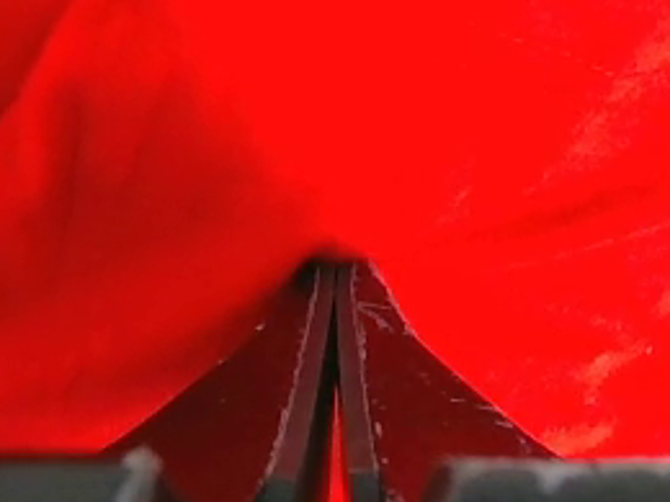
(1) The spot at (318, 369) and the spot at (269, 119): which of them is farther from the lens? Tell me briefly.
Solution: Farther: the spot at (269, 119)
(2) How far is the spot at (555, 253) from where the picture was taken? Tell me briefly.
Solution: It's 152 mm away.
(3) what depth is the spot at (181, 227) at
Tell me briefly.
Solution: 139 mm or so.
